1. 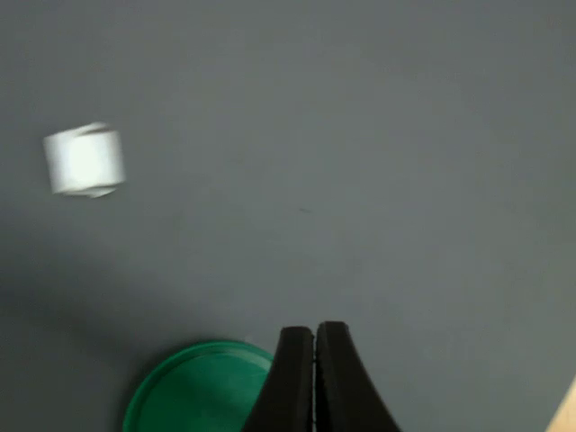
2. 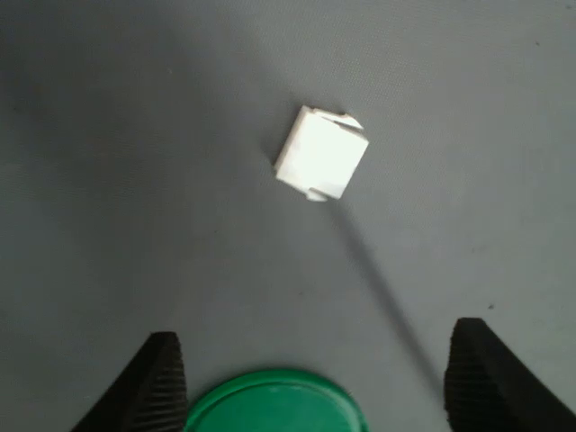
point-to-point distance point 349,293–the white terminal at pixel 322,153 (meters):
0.062
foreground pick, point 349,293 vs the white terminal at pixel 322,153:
white terminal at pixel 322,153
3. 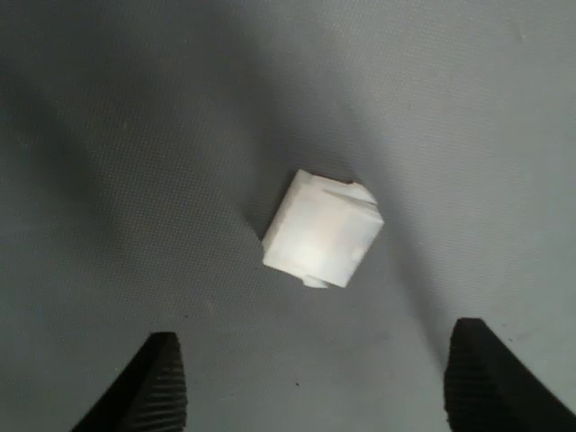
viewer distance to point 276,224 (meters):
0.142
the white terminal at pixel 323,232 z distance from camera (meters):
0.139
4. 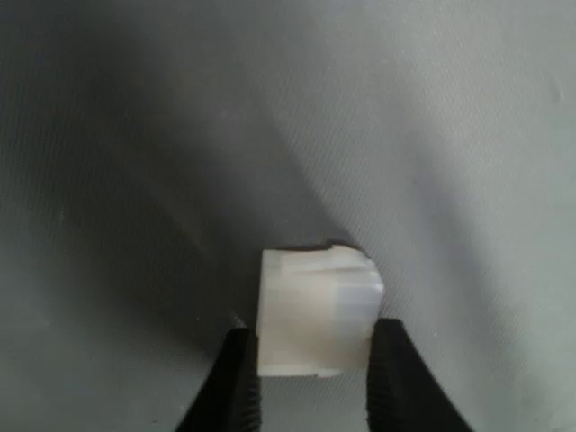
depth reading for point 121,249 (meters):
0.113
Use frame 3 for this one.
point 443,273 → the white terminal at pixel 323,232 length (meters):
0.043
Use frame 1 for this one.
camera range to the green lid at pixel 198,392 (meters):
0.255
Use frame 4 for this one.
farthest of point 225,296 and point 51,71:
point 225,296
